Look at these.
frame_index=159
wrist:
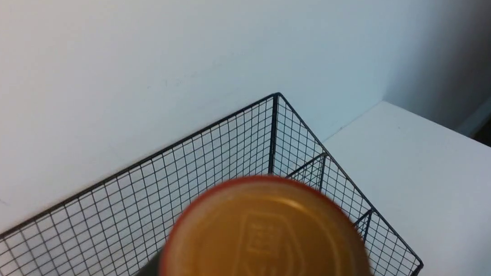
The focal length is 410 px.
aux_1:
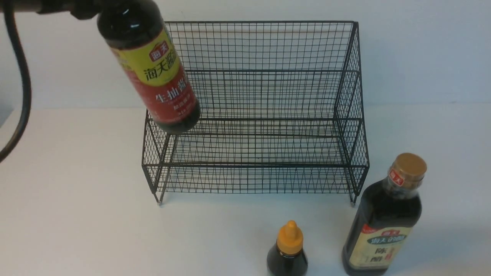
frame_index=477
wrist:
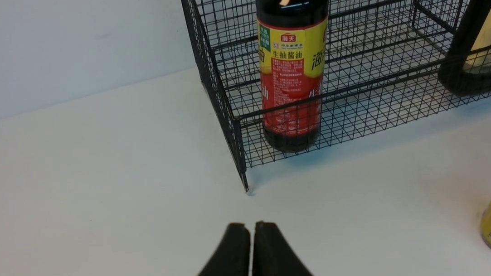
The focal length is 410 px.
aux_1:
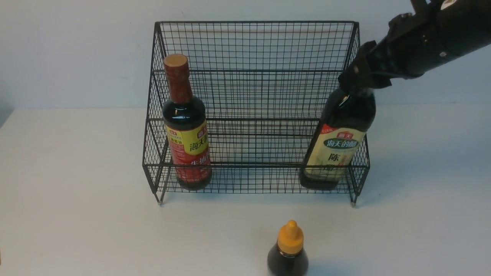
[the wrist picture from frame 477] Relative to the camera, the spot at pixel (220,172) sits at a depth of 49.4cm.
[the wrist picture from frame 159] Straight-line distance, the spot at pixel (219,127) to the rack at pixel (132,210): 15.1cm.
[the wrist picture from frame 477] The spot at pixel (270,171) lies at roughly 48.8cm from the camera.
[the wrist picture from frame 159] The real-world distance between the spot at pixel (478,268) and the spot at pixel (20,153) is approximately 63.6cm.
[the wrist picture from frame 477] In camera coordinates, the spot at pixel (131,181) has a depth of 49.5cm.
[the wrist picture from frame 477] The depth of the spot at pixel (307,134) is 43.5cm.
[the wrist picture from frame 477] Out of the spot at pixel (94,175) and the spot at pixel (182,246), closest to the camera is the spot at pixel (182,246).
